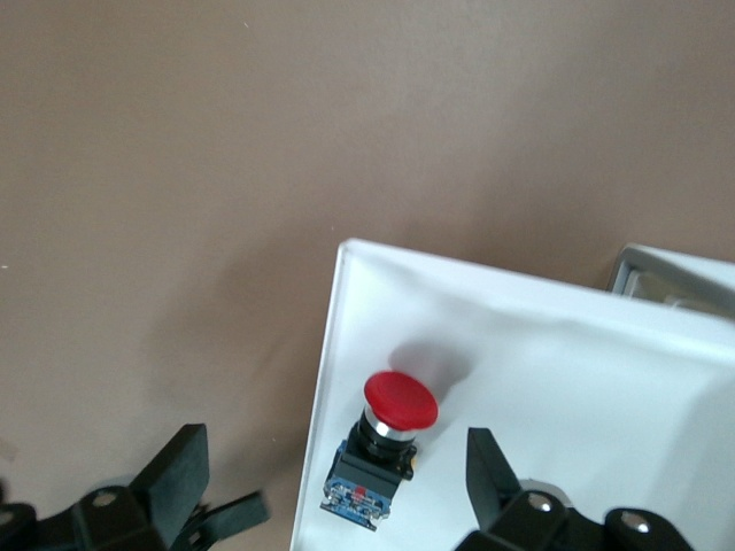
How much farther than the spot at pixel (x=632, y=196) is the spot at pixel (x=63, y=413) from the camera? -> The spot at pixel (x=63, y=413) sits 5.0 inches further back.
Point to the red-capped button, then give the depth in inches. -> (x=384, y=443), 9.1 inches
